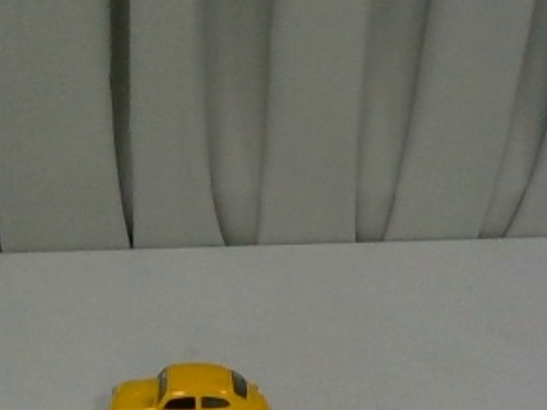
From this vantage point, how far off is the toy located at [190, 403], in cm?
Somewhere near 45.5 centimeters.
Range to point [285, 365], in cm?
Roughly 56.7 centimeters.
How far is point [206, 405] from me, looking through this camera, in cm?
I'd estimate 45.7 centimeters.
What's the z-distance of point [109, 297] from the camera, in cm?
It's 65.5 centimeters away.
Seen from the camera, which is farther off, point [291, 149] or point [242, 371]?
Point [291, 149] sits farther back.
Along the viewing direction, how far away is point [373, 348], in cm?
59.9 centimeters, roughly.
Depth to point [105, 73], please. Use cm.
I'd say 59.5 centimeters.
How far would I have to move to get from point [206, 405] to the toy located at [190, 403] in a straight line, in cm?
My estimate is 1.0 centimeters.
